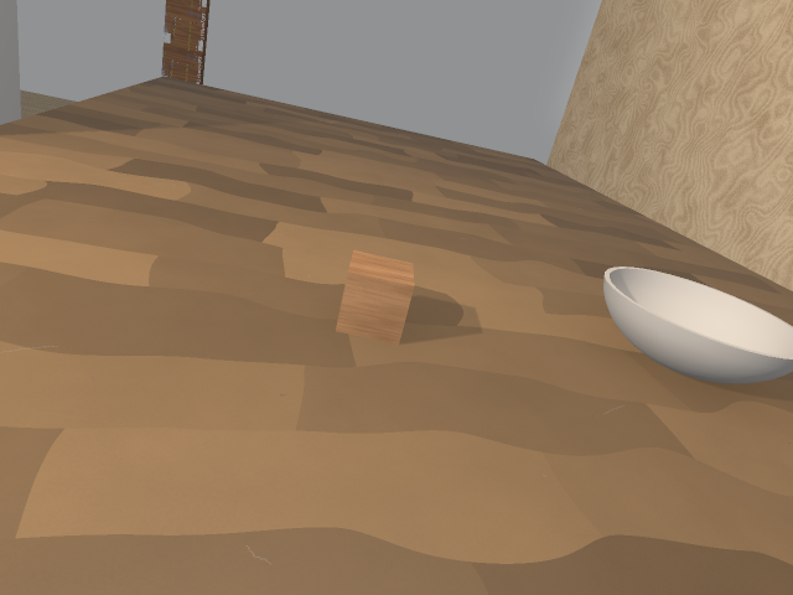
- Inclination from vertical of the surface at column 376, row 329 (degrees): 0 degrees
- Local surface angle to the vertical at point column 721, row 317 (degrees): 33 degrees
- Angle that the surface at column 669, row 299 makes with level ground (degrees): 57 degrees
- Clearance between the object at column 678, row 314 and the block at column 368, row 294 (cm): 12 cm
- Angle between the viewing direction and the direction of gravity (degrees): 67 degrees
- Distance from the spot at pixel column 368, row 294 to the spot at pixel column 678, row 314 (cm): 22 cm
